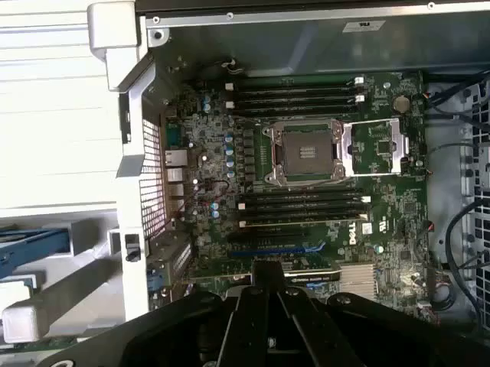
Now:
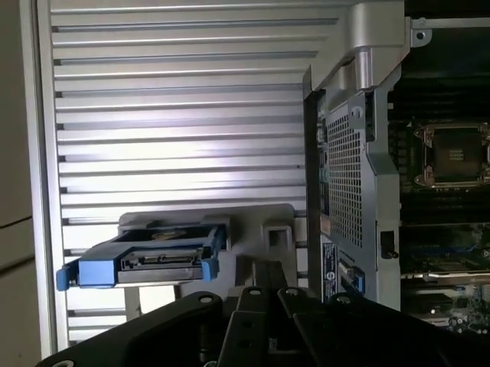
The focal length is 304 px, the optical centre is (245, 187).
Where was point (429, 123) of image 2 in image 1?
[278, 121]
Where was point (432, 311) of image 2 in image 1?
hidden
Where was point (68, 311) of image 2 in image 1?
out of view
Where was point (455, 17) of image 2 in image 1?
[190, 15]
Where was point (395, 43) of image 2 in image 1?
[129, 44]
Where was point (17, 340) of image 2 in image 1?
out of view
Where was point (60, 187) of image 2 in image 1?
out of view
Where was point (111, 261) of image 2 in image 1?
out of view
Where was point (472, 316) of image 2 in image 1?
hidden
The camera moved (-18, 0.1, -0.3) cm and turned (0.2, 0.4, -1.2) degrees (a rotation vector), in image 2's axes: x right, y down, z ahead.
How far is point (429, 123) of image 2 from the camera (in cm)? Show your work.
Match in image 1: (278, 121)
Lens distortion: small
With the camera's turn undone = (278, 121) rotated by (-0.2, -0.4, 1.2) degrees = (277, 123)
Shift in x = 277 - 429 = -152 px
Pixels from centre = 277 - 245 = 32 px
Depth = (focal length * move right - pixels from centre * move ahead) / shift = (304 * (-18) - 32 * (-0.3)) / (-152) = (-5472 - (-9.6)) / (-152) = -5462.4 / (-152) = 35.9 cm
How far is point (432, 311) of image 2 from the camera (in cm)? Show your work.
Match in image 1: hidden, so can't triangulate
Depth by eye ≈ 36.0 cm
